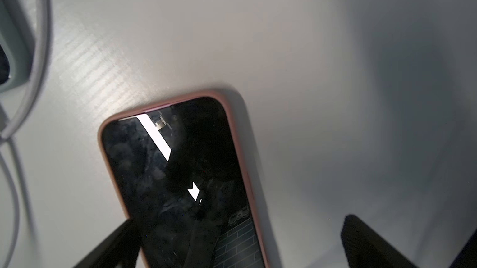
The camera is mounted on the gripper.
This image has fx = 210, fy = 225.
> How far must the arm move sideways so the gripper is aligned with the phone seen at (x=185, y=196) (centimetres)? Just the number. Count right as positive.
-3.0
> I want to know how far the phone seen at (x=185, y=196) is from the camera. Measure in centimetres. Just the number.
12.3
